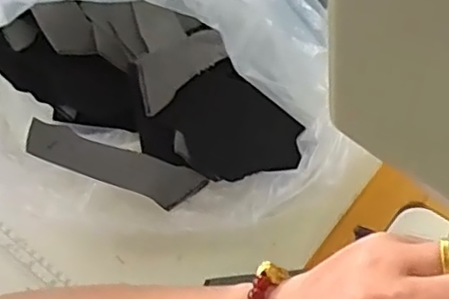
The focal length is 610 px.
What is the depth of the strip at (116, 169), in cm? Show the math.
Edge pixels: (27, 134), (195, 193)
Actual span ≈ 13.3 cm
Span in pixels = √((195 − 27)² + (193 − 134)²) = 178 px
Depth = focal length × actual span / span in pixels = 610 × 13.3 / 178 = 45.6 cm
